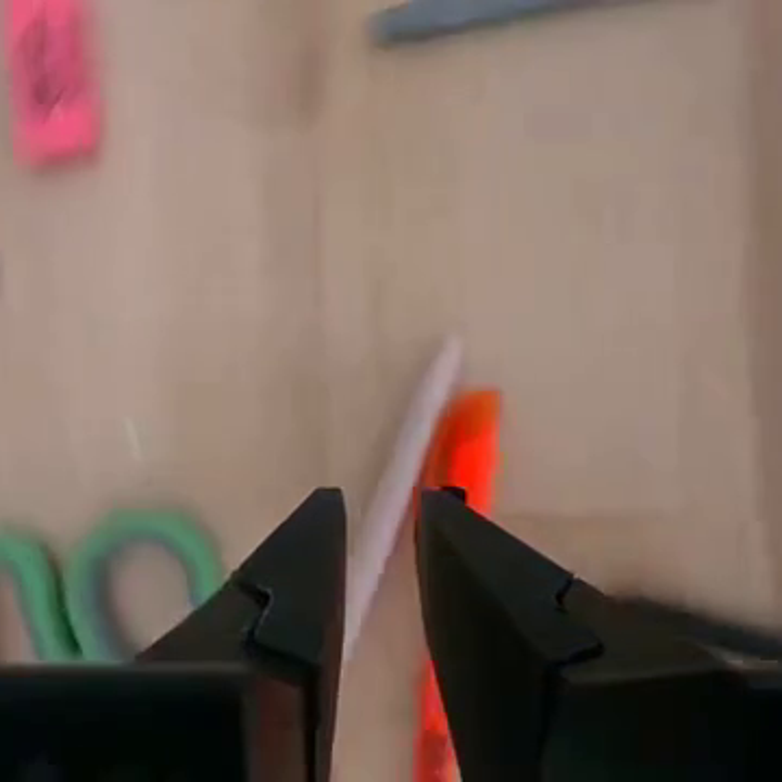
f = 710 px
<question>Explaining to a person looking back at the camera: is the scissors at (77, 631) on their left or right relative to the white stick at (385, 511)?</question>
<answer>Right.</answer>
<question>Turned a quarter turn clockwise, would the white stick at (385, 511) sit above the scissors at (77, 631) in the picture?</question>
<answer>No.</answer>
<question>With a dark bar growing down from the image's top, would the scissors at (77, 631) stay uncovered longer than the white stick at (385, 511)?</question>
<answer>Yes.</answer>
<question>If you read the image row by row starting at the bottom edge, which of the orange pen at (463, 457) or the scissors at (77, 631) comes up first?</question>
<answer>The scissors.</answer>
